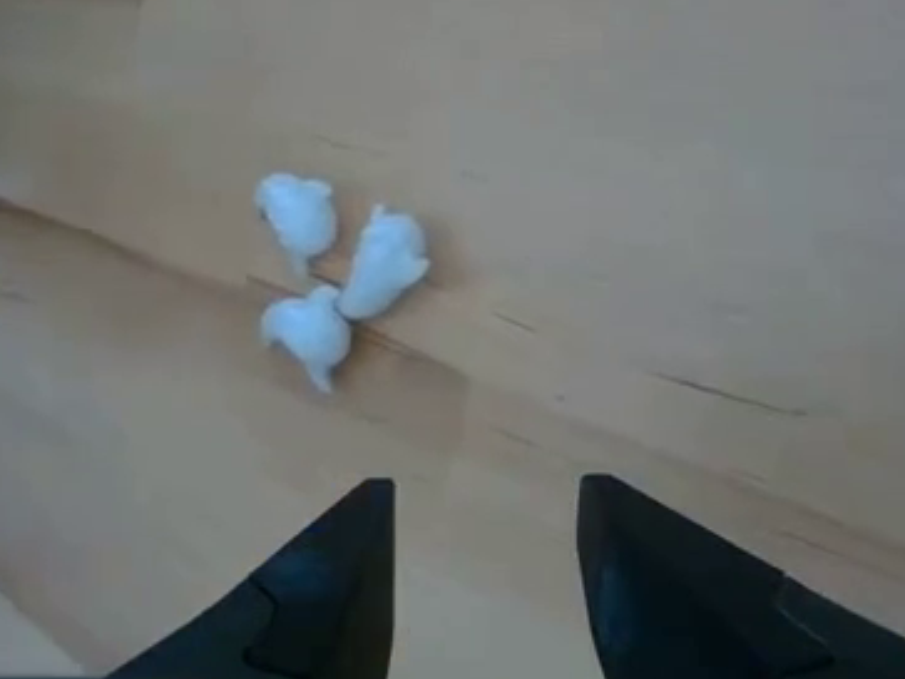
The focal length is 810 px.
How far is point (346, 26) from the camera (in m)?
0.193
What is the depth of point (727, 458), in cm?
14.6
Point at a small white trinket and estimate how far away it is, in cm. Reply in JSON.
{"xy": [302, 322], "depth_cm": 19.2}
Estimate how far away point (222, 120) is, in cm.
21.9
